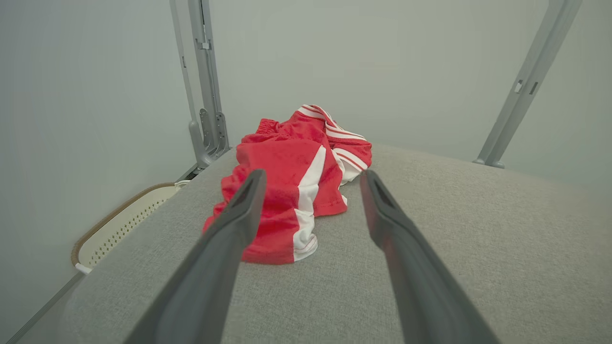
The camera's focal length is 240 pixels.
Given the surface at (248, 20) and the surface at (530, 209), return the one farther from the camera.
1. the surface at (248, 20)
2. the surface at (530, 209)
1. the surface at (248, 20)
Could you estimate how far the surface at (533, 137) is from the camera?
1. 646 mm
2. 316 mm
1. 646 mm
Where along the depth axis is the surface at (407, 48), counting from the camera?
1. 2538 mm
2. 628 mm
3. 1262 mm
2. 628 mm
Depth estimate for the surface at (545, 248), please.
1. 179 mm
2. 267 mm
2. 267 mm
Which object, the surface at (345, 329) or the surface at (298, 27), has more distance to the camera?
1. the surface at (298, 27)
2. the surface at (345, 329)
1. the surface at (298, 27)
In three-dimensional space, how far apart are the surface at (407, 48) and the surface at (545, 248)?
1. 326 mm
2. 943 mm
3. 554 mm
3. 554 mm
